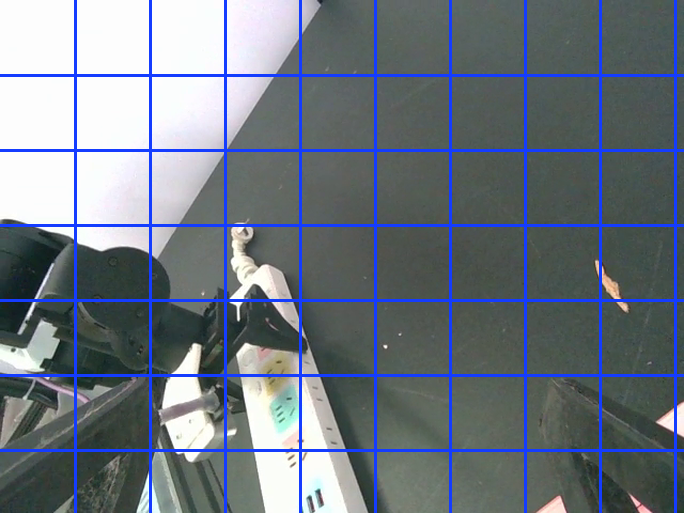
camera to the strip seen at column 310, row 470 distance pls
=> about 329 mm
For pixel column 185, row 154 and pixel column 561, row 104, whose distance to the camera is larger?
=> pixel column 185, row 154
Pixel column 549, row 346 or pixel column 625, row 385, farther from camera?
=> pixel column 549, row 346
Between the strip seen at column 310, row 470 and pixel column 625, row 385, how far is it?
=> about 230 mm
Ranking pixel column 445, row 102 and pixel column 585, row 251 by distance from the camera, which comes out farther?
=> pixel column 445, row 102
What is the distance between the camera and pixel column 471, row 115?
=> about 422 mm
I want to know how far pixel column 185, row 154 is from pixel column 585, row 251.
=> about 751 mm
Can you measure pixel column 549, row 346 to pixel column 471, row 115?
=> about 248 mm
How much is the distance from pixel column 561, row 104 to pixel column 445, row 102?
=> about 131 mm
